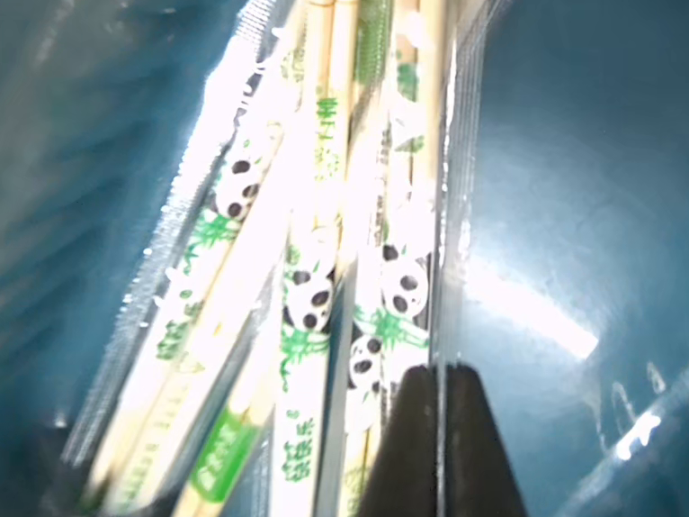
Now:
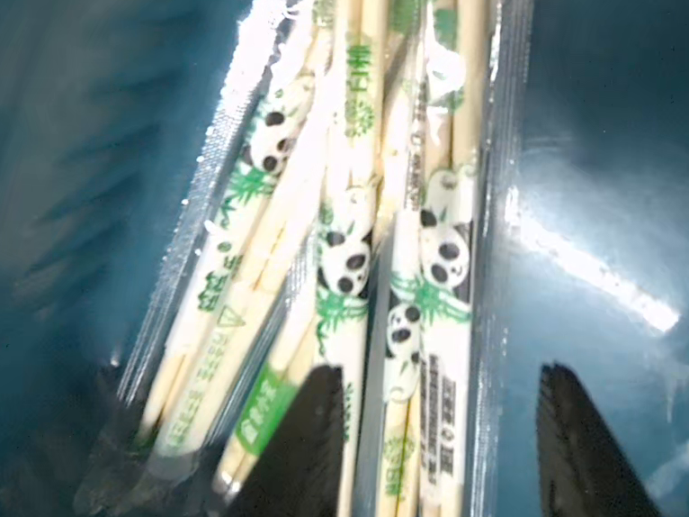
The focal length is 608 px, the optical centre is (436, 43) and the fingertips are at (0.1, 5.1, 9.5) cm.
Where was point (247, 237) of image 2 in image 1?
[210, 282]
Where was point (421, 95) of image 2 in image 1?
[384, 141]
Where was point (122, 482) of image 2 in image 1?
out of view
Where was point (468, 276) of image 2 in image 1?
[426, 304]
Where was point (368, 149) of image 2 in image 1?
[333, 192]
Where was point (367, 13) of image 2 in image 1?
[334, 68]
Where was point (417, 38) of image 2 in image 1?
[380, 90]
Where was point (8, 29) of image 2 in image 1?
[8, 92]
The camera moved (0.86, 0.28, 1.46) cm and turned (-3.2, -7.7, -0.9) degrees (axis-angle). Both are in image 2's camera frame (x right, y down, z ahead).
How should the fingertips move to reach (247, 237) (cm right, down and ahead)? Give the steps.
Match in image 1: (210, 282)
Lens distortion: small
Corrected for the turn = (210, 282) rotated by (3.2, 7.7, 0.9) degrees = (299, 232)
Shift in x = 299 - 247 = 52 px
Pixels from centre = 299 - 436 = -137 px
Depth = (focal length * move right - pixels from centre * move ahead) / shift = (608 * 0.86 - (-137) * 1.46) / 52 = (522.88 - (-200.02)) / 52 = 722.9 / 52 = 13.9 cm
Right of the camera: about -4.3 cm
Down from the camera: about 4.1 cm
From the fingertips = (right, down, depth) - fingertips = (-4.3, 4.1, 13.9) - (0.1, 5.1, 9.5) = (-4.4, -1.0, 4.4) cm
If I closed now, would that point be between the fingertips? no
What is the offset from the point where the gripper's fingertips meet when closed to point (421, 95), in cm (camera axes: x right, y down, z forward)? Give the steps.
Match in image 1: (384, 141)
Lens distortion: small
Corrected for the turn = (384, 141) rotated by (3.2, 7.7, 0.9) degrees = (465, 106)
Shift in x = 465 - 421 = 44 px
Pixels from centre = 465 - 436 = 29 px
Depth = (focal length * move right - pixels from centre * move ahead) / shift = (608 * 0.86 - 29 * 1.46) / 44 = (522.88 - 42.34) / 44 = 480.54 / 44 = 10.9 cm
Right of the camera = (x - centre x) * depth / focal length = (421 - 436) * 10.9 / 608 = -0.3 cm
Down from the camera = (y - centre y) * depth / focal length = (95 - 43) * 10.9 / 608 = 0.9 cm
From the fingertips = (right, down, depth) - fingertips = (-0.3, 0.9, 10.9) - (0.1, 5.1, 9.5) = (-0.4, -4.2, 1.4) cm
If I closed now, would that point be between the fingertips? no
